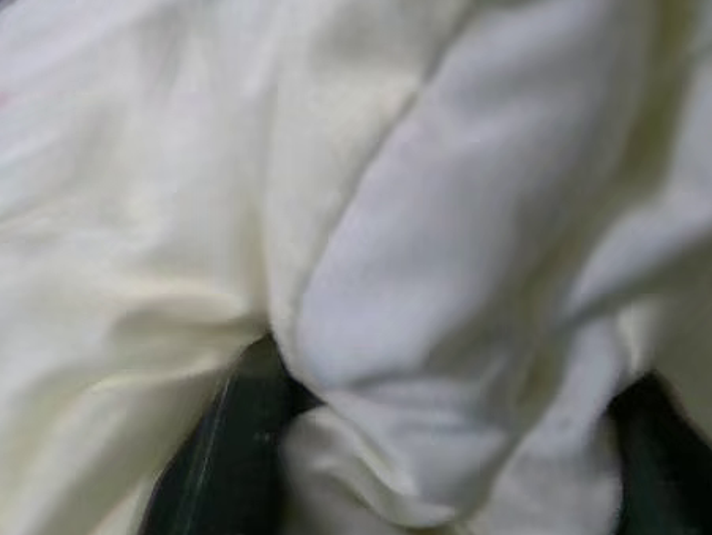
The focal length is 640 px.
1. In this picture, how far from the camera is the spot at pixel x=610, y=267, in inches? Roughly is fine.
3 in
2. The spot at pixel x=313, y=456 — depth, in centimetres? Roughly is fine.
8 cm
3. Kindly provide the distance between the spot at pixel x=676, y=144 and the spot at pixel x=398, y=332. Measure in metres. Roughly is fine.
0.04 m
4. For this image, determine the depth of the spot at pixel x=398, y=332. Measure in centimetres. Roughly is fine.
7 cm
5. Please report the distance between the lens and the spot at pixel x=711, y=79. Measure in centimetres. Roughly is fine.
7 cm
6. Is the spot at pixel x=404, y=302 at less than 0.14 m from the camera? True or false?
true
